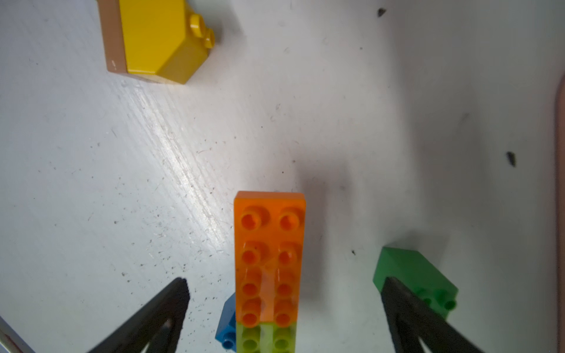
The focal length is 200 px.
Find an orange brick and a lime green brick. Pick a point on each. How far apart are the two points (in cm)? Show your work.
Orange brick: at (268, 244), depth ≈ 9.1 cm
Lime green brick: at (266, 337), depth ≈ 10.6 cm
Offset across the image ≈ 5.1 cm
Depth offset = 10.6 − 9.1 = 1.5 cm
Straight-line distance = √(offset across the image² + depth offset²) = √(5.1² + 1.5²) = 5.3 cm
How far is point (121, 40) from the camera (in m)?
0.09
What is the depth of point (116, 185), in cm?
13.9
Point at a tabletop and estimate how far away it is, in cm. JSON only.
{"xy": [122, 183], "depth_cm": 13.9}
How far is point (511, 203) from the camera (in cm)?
15.5
